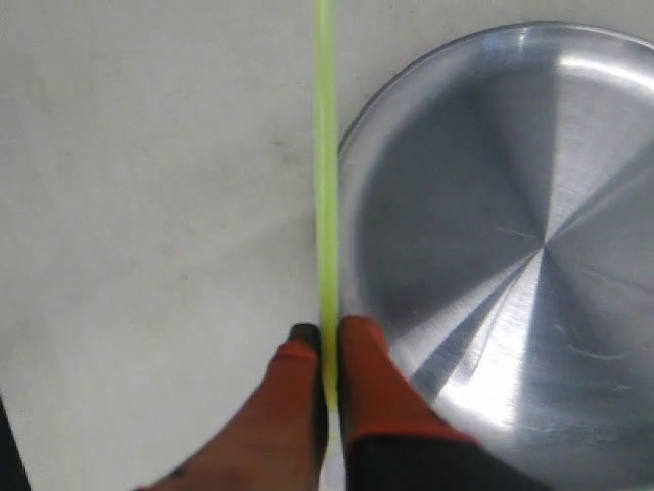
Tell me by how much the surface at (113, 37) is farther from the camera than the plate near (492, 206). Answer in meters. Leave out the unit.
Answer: 0.047
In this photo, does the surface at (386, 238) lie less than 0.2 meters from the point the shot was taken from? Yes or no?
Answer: No
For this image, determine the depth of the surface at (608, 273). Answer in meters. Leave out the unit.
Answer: 0.285
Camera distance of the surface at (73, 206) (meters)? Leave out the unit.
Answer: 0.323
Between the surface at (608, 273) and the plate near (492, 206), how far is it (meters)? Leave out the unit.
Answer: 0.073
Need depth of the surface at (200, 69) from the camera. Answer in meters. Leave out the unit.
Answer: 0.327
